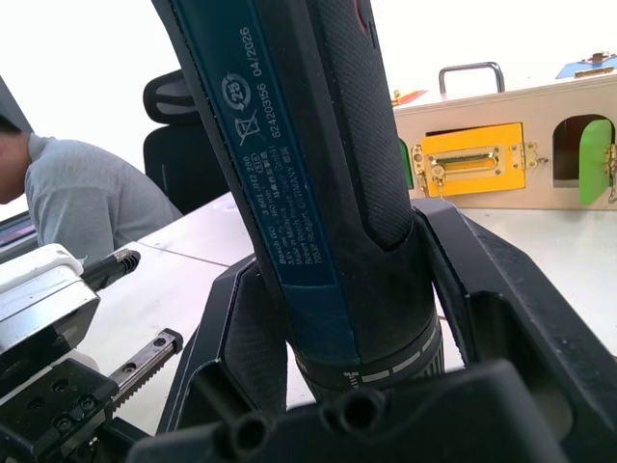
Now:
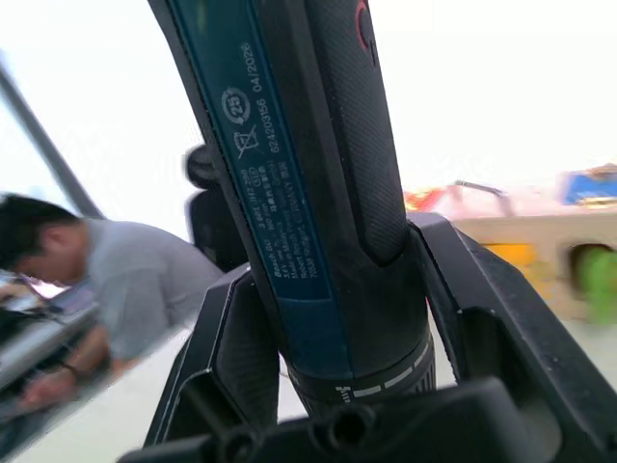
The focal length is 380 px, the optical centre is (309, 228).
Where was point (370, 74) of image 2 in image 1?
on the gripper
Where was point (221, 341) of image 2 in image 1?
on the gripper
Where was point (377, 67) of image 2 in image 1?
on the gripper
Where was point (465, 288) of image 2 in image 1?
on the gripper
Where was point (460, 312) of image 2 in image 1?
on the gripper
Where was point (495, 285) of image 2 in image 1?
on the gripper
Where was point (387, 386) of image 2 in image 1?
on the gripper
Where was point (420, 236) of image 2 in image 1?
on the gripper
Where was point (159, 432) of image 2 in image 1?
on the gripper
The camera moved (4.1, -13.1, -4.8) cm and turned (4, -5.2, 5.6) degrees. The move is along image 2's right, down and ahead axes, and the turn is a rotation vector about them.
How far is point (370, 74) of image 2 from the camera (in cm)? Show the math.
Match in image 1: it moves with the camera, so can't triangulate
Estimated depth: about 6.2 cm
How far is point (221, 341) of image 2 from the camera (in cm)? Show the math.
Match in image 1: it moves with the camera, so can't triangulate
Estimated depth: about 6.6 cm
